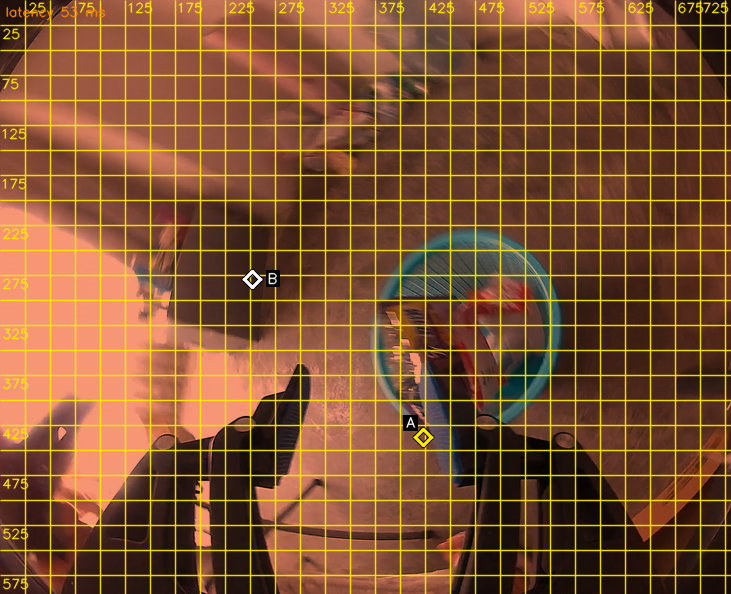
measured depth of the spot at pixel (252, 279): 45.7 in
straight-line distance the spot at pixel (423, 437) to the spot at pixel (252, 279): 37.9 in
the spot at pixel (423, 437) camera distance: 20.1 in
